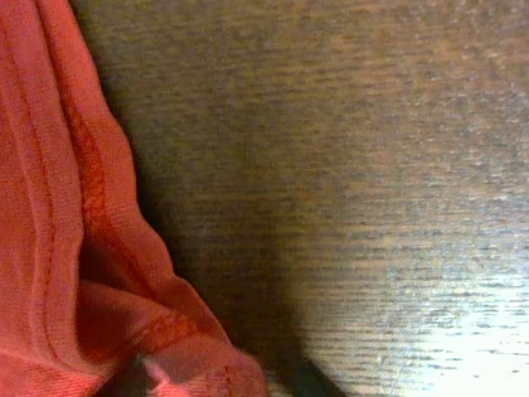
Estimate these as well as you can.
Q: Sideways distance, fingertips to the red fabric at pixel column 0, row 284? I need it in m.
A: 0.054 metres to the left
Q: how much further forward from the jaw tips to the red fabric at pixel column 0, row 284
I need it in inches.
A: 0.6 inches
